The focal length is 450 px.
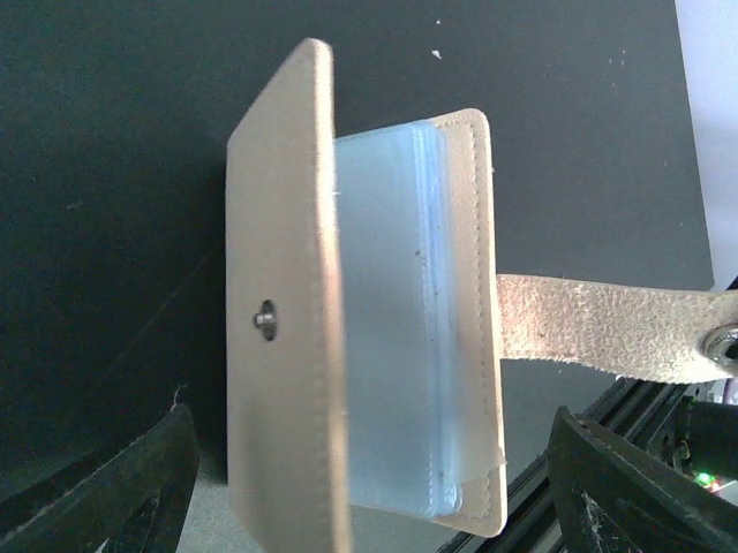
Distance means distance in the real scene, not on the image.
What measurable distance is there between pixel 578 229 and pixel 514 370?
0.407ft

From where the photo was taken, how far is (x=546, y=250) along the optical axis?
27.8 centimetres

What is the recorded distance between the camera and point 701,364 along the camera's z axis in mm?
97

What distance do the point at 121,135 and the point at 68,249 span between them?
3.5 centimetres

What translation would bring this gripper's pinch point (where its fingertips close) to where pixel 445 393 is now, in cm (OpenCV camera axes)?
(1.8, -0.5, 1.6)

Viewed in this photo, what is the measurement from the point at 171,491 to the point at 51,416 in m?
0.05

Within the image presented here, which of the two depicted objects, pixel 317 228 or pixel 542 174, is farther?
pixel 542 174

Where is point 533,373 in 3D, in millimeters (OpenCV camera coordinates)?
(94, 54, 259)

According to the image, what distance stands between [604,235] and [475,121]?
0.28m

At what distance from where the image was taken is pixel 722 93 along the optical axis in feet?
1.88

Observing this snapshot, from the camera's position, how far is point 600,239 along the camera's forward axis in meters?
0.34

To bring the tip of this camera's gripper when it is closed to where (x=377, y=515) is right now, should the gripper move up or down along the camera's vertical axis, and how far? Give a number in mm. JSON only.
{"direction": "down", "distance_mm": 59}

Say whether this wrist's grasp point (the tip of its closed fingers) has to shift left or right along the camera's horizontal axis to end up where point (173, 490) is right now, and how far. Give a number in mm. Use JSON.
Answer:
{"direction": "left", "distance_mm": 38}

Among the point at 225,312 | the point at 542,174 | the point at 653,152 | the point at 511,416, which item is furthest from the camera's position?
the point at 653,152

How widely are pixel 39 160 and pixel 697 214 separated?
0.63 metres

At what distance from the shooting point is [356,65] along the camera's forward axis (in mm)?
185

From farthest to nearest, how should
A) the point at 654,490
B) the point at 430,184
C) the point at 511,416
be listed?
the point at 511,416
the point at 430,184
the point at 654,490

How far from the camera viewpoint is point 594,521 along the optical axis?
80 millimetres

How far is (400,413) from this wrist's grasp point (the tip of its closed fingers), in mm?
21

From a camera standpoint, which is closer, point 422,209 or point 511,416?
point 422,209

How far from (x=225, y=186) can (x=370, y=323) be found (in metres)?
0.07

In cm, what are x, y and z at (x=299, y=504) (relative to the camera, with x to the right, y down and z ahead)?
(-1.4, 4.3, 8.6)

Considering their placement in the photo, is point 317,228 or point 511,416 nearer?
point 317,228

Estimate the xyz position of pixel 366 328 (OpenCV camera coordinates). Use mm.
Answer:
(-1, 13, 119)

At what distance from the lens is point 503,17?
0.27 metres

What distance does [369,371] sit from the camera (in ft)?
0.39

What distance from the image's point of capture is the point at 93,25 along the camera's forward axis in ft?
0.40
